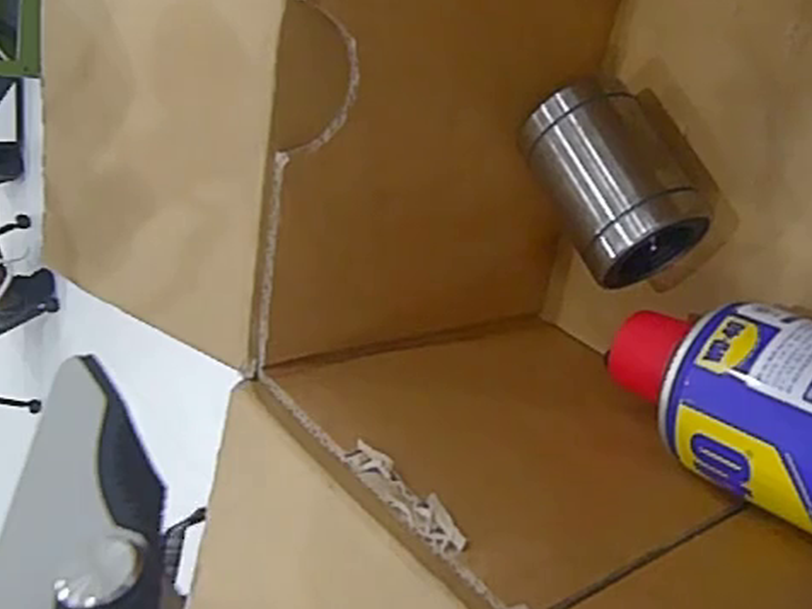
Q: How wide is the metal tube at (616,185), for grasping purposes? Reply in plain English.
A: Best guess: 49 millimetres.
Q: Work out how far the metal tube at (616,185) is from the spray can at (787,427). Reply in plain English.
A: It's about 116 millimetres.
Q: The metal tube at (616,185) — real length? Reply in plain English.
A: Probably 83 millimetres.
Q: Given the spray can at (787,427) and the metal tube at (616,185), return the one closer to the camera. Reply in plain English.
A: the spray can
